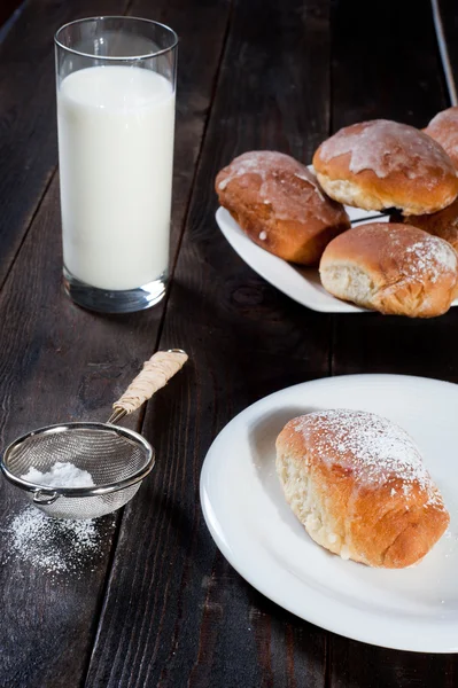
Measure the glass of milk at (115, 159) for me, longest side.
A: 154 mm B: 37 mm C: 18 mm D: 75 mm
A
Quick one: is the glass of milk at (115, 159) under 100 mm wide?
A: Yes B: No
A
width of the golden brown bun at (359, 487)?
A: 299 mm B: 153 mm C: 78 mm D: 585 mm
C
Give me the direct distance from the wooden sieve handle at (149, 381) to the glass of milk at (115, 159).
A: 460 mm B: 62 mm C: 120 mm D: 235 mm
C
